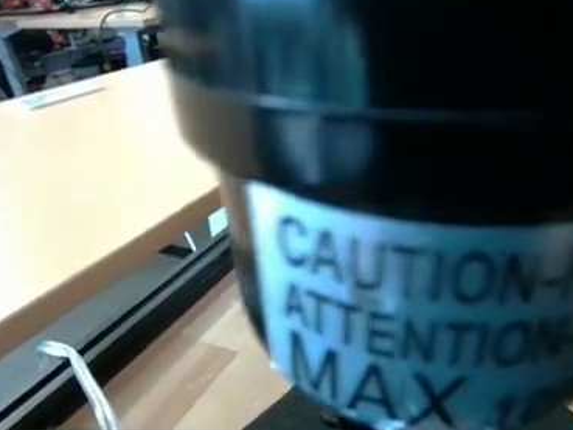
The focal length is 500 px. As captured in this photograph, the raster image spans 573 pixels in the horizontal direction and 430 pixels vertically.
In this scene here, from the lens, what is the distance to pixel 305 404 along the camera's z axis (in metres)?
0.062

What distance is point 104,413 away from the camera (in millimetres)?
266

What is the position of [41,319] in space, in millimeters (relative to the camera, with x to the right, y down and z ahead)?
(-188, 81, 408)

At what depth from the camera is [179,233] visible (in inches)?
21.04

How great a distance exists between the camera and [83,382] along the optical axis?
11.03 inches

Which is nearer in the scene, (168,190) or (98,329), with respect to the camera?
(98,329)

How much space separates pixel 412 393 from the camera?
50 millimetres

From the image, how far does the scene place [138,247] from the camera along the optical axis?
494 millimetres

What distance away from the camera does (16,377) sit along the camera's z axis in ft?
0.956

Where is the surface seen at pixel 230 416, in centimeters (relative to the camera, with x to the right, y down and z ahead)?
(-2.8, 10.3, 25.6)

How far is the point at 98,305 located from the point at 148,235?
16.2 cm

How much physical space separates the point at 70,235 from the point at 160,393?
28.6cm

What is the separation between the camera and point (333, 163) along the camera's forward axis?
0.044m

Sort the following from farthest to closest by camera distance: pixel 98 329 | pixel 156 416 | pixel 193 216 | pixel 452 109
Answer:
pixel 193 216 → pixel 98 329 → pixel 156 416 → pixel 452 109

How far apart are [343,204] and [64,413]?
0.914 feet

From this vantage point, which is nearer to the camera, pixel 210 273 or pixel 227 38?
pixel 227 38

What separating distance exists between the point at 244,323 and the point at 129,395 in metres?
0.079
